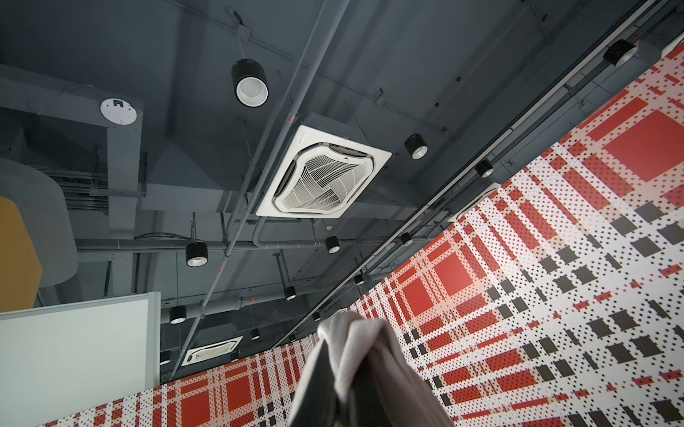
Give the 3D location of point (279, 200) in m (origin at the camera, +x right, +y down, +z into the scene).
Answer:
(-0.526, -0.110, 2.094)

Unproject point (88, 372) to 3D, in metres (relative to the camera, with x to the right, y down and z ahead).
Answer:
(-0.667, 0.390, 0.663)

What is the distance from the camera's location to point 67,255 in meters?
1.560

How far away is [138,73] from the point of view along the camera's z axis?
180.8 centimetres

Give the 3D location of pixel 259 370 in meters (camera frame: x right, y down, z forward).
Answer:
(-0.273, 0.489, 0.831)

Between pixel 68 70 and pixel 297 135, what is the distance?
1604 mm

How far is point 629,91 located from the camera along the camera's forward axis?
35.9cm

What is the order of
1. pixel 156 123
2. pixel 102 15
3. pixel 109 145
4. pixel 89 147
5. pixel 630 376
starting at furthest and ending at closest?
pixel 156 123
pixel 89 147
pixel 102 15
pixel 109 145
pixel 630 376

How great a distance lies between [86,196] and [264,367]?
5.822 ft

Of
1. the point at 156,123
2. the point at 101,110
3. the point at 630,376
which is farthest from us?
the point at 156,123

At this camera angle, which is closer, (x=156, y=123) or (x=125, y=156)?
(x=125, y=156)

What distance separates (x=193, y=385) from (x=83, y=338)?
12.54 inches

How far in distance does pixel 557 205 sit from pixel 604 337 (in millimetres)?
198

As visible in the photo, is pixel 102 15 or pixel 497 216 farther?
pixel 102 15

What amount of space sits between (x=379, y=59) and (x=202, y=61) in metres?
1.625

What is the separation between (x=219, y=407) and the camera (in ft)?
2.369

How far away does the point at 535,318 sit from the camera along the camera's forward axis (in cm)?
43.9

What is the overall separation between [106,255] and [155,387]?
198.9 cm

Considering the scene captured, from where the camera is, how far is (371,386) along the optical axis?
0.069 meters

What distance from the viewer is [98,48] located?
1.629 m

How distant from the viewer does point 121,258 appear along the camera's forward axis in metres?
2.295

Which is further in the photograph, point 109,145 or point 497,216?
point 109,145

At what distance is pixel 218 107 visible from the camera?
2.198 meters
